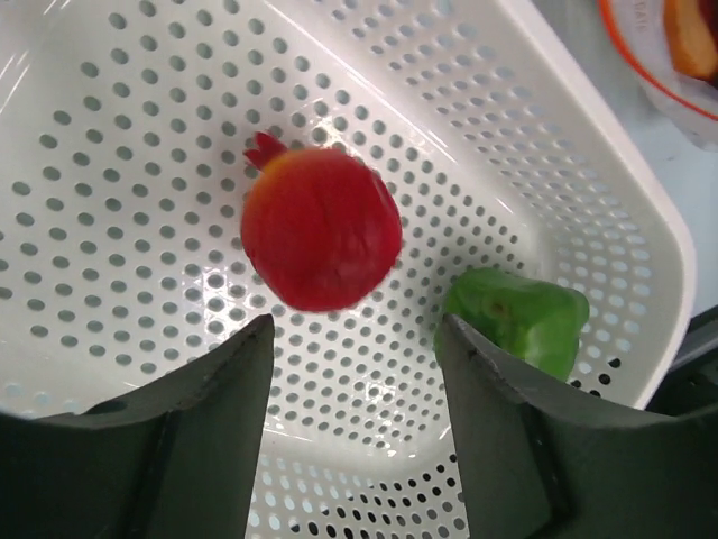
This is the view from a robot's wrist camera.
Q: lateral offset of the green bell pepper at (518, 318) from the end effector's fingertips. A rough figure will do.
About 8cm to the right, I think.
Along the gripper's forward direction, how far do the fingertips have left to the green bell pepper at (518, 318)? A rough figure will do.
Roughly 4cm.
